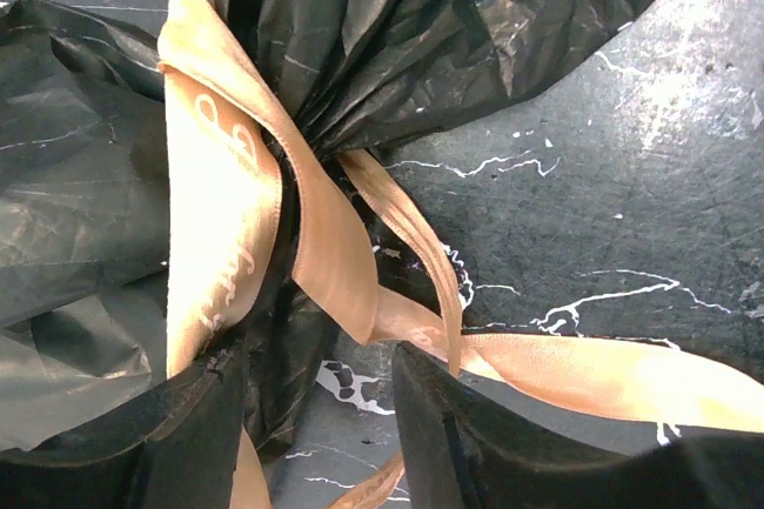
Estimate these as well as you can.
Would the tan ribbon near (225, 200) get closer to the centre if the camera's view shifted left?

yes

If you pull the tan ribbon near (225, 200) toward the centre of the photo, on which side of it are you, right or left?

right

